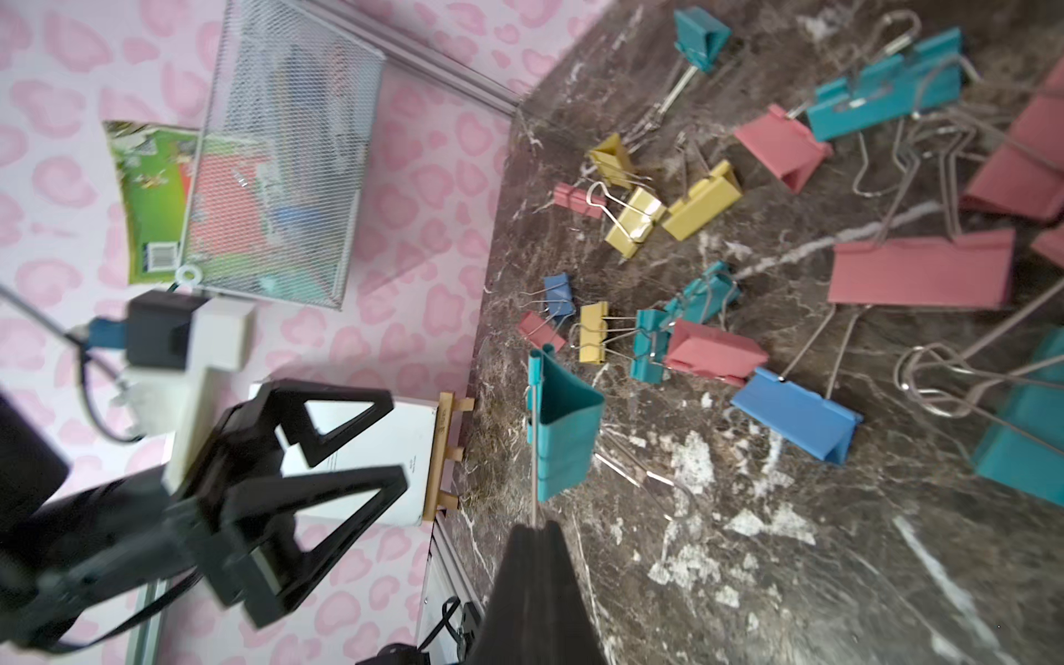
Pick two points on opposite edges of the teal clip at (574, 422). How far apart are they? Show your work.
Physical span ≈ 2.4 cm
Edges: (528, 424), (600, 422)
Span in the image = √((600 − 528)² + (424 − 422)²) = 72 px
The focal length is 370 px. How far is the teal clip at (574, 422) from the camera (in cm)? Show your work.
Distance = focal length × physical span ÷ span in the image = 370 × 2.4 ÷ 72 = 12.3 cm
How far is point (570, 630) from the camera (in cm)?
6.2
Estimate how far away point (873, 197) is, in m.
0.184
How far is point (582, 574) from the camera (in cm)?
32.6
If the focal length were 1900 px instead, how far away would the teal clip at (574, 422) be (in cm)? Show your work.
Distance = focal length × physical span ÷ span in the image = 1900 × 2.4 ÷ 72 = 63.3 cm
